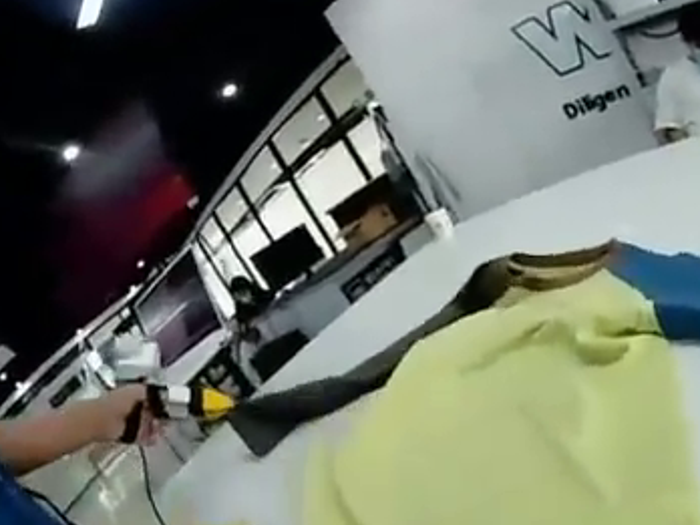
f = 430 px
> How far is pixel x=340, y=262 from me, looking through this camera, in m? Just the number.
2.85
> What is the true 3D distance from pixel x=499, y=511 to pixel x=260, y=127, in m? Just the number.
5.26
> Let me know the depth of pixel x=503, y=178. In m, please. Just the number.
2.83
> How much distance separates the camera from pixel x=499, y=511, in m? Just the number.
0.21
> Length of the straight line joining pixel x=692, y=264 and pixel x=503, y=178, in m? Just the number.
2.71
